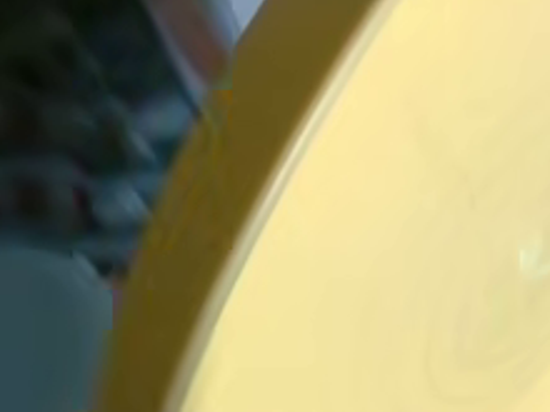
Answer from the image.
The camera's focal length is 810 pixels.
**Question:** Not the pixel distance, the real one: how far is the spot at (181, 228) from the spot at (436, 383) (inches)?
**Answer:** 3.9 in

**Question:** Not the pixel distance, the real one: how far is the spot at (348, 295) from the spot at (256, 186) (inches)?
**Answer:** 2.4 in

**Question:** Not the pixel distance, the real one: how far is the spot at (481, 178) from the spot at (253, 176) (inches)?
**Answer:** 3.1 in

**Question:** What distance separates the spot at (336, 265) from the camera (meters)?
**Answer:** 0.124 m

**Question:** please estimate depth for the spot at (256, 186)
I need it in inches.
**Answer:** 2.9 in

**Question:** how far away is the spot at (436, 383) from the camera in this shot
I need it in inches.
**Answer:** 6.5 in

